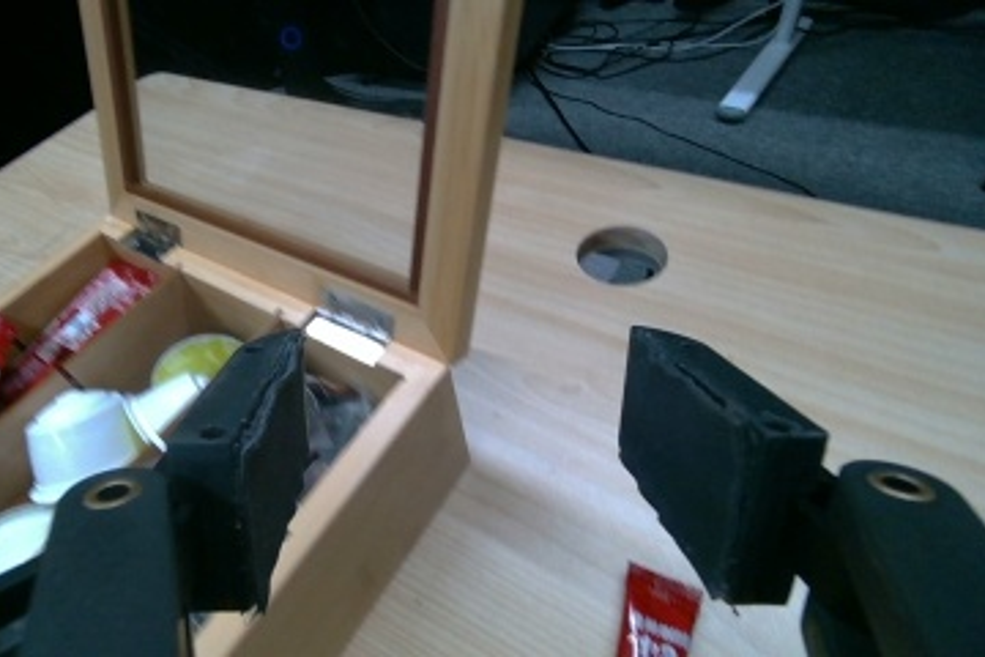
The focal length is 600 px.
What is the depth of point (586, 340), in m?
0.306
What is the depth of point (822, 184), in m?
1.249
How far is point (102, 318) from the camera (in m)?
0.298
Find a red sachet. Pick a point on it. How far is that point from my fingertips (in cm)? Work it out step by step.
Where the fingertips would meet: at (462, 363), depth ≈ 11.2 cm
Red sachet: at (658, 617), depth ≈ 21.1 cm
Ahead = object depth - fingertip depth = 21.1 - 11.2 = 9.9 cm
Right of the fingertips ≈ 7.8 cm
Down from the fingertips ≈ 9.7 cm
Straight-line distance = sqrt(ahead^2 + right^2 + down^2) = sqrt(9.9^2 + 7.8^2 + 9.7^2) = 15.9 cm
